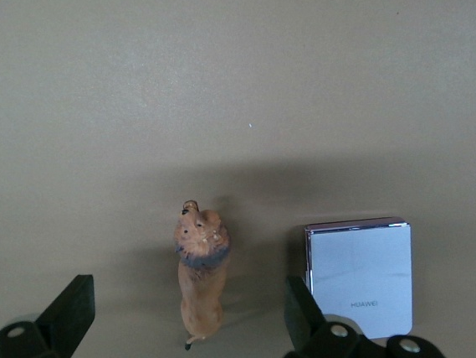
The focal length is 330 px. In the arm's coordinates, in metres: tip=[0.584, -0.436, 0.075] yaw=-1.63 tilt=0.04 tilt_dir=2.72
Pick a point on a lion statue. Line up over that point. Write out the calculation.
Lion statue: pixel (201, 278)
Going straight down, the gripper lands at: (192, 269)
Error right in the image: about 0.004 m
Error up in the image: about -0.011 m
Image right, in the arm's axes = (cos(yaw), sin(yaw)) = (cos(-1.63), sin(-1.63)) = (-0.059, -0.998)
Image up, in the arm's axes = (-sin(yaw), cos(yaw)) = (0.998, -0.059)
Move = error right * image right + error up * image up = 0.004 * (-0.059, -0.998) + (-0.011) * (0.998, -0.059) = (-0.011, -0.003) m
Target = tip + move = (0.584, -0.436) + (-0.011, -0.003) = (0.573, -0.439) m
Length of the move = sqrt((-0.011)^2 + (-0.003)^2) = 0.011 m
Lined up to begin with (within 0.02 m)? 0.011 < 0.02, so yes
